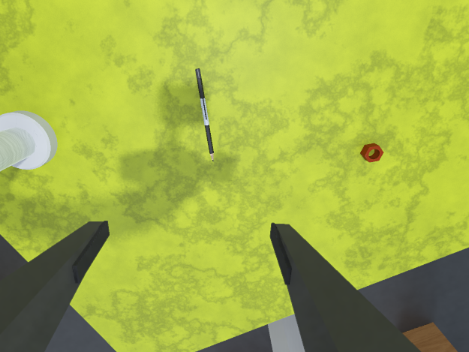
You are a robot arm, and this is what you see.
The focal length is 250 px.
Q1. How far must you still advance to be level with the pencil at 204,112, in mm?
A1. 276 mm.

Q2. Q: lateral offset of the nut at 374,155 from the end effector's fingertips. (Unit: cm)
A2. 26.5 cm to the right.

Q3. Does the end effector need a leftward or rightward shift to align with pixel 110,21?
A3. Left.

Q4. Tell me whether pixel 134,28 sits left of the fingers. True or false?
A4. True.

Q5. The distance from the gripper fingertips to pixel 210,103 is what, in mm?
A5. 283 mm.

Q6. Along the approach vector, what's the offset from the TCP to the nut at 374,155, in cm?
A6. 27.3 cm.

